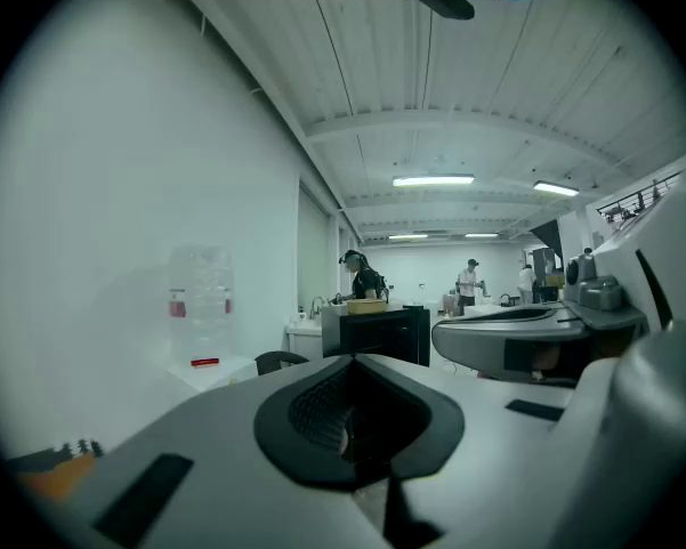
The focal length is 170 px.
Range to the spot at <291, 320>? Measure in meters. 1.569 meters.
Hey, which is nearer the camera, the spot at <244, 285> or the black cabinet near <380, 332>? The black cabinet near <380, 332>.
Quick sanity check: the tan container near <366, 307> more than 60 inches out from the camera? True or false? False.
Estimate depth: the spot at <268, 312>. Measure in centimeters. 125.9 centimeters.
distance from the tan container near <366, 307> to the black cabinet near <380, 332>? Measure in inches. 7.1 inches.
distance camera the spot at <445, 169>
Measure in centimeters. 220.1 centimeters.
